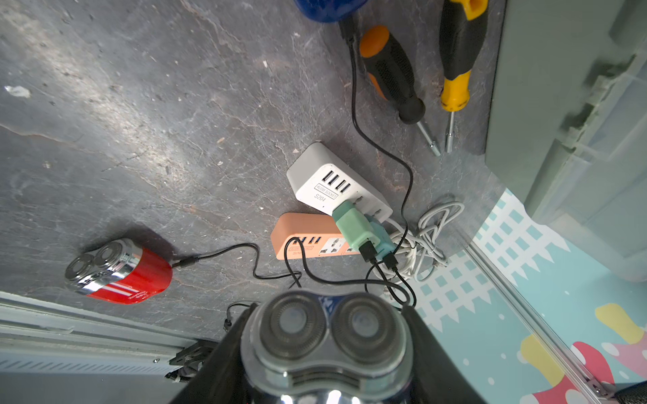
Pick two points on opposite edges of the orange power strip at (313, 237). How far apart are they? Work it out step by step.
Physical size ≈ 5.8 cm
Edge pixels: (312, 213), (315, 256)
Apparent size = √((315 − 312)² + (256 − 213)²) = 43 px
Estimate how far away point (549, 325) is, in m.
0.636
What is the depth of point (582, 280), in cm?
50.2
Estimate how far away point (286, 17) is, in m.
0.144
